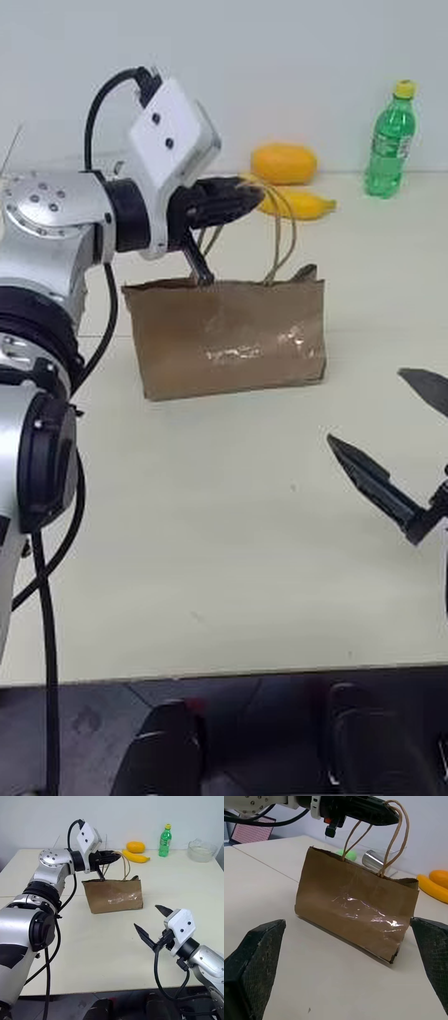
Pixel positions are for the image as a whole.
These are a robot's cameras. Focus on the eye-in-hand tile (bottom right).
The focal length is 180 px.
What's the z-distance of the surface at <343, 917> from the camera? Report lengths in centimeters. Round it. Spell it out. thirty-three centimetres
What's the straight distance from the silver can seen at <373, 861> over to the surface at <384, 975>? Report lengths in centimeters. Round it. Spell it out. forty-five centimetres
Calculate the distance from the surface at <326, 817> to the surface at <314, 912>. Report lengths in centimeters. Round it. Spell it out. seventeen centimetres
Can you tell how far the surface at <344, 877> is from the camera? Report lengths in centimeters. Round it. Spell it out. thirty-two centimetres
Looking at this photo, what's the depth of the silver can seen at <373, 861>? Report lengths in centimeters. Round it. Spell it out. sixty-six centimetres
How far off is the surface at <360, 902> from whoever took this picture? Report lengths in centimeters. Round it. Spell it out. thirty-two centimetres
